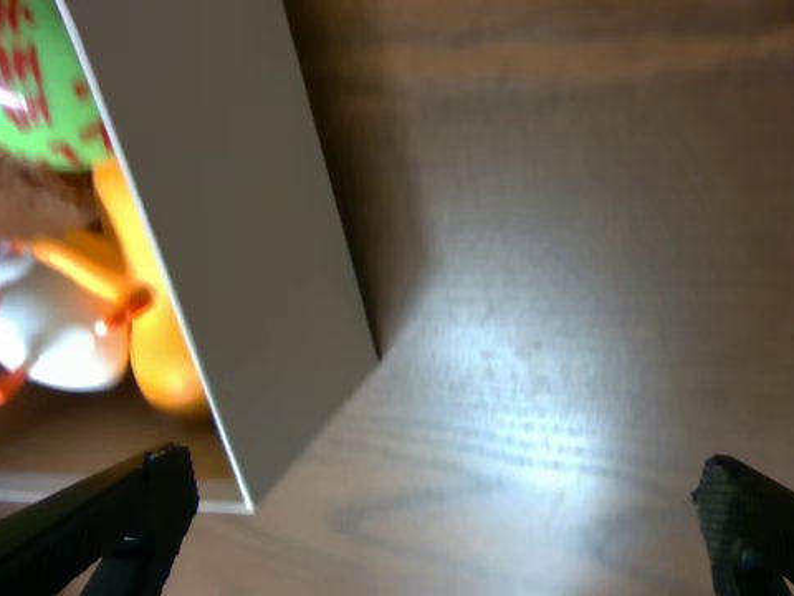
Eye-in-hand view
Prompt: Does the green ball appear on the left or right relative to the tool tip?
A: right B: left
Response: B

Prompt: To get my fingers lined up with the white toy, which way and how far do I move sideways?
A: right 15.3 cm B: left 15.3 cm
Response: B

Prompt: Tool tip moves 30 cm along its heading. Still short of the white toy afterwards?
A: Yes B: No
Response: B

